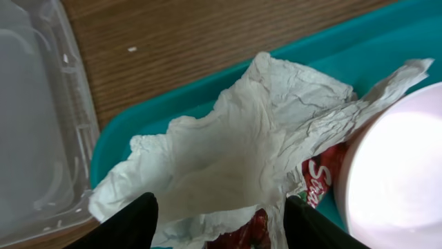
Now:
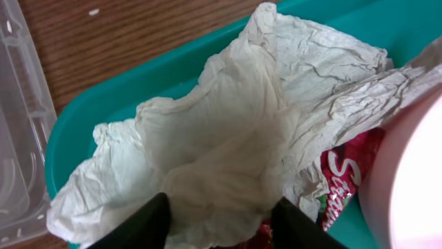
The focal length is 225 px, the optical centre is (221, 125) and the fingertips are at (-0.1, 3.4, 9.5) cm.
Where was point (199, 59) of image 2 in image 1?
[213, 89]
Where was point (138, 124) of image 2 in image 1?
[168, 136]
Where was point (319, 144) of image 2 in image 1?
[299, 154]
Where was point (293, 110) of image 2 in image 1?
[281, 130]
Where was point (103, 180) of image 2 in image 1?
[131, 179]
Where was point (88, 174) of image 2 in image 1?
[121, 173]
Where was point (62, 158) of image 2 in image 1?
[104, 159]
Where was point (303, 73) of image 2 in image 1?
[291, 101]
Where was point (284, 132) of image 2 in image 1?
[275, 146]
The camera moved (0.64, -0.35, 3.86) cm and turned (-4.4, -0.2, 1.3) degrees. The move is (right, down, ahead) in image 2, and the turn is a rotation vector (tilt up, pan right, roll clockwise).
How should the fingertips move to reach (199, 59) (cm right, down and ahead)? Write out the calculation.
Match in image 1: (213, 89)
Lens distortion: small
Without the rotation = (213, 89) rotated by (4.4, 0.2, -1.3) degrees = (213, 71)
Parallax in x = 213 − 199 = 14 px
Pixels from centre = 213 − 221 = -8 px
Depth = (focal length × move right − pixels from centre × move ahead) / parallax = (225 × 0.64 − (-8) × 3.86) / 14 = (144 − (-30.88)) / 14 = 174.88 / 14 = 12.5 cm
Right of the camera = (x − centre x) × depth / focal length = (199 − 221) × 12.5 / 225 = -1.2 cm
Down from the camera = (y − centre y) × depth / focal length = (59 − 125) × 12.5 / 225 = -3.7 cm
Offset = (right, down, depth) − fingertips = (-1.2, -3.7, 12.5) − (-0.1, 3.4, 9.5) = (-1.1, -7.1, 3.0) cm
Would closing now pinch that exact spot? no
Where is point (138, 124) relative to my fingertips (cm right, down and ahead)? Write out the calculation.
Match in image 1: (168, 136)
Lens distortion: small
Without the rotation = (168, 136) rotated by (4.4, 0.2, -1.3) degrees = (169, 120)
Parallax in x = 169 − 138 = 31 px
Pixels from centre = 169 − 221 = -52 px
Depth = (focal length × move right − pixels from centre × move ahead) / parallax = (225 × 0.64 − (-52) × 3.86) / 31 = (144 − (-200.72)) / 31 = 344.72 / 31 = 11.1 cm
Right of the camera = (x − centre x) × depth / focal length = (138 − 221) × 11.1 / 225 = -4.1 cm
Down from the camera = (y − centre y) × depth / focal length = (124 − 125) × 11.1 / 225 = 0.0 cm
Offset = (right, down, depth) − fingertips = (-4.1, 0.0, 11.1) − (-0.1, 3.4, 9.5) = (-4.0, -3.4, 1.6) cm
Would closing now pinch that exact spot? no
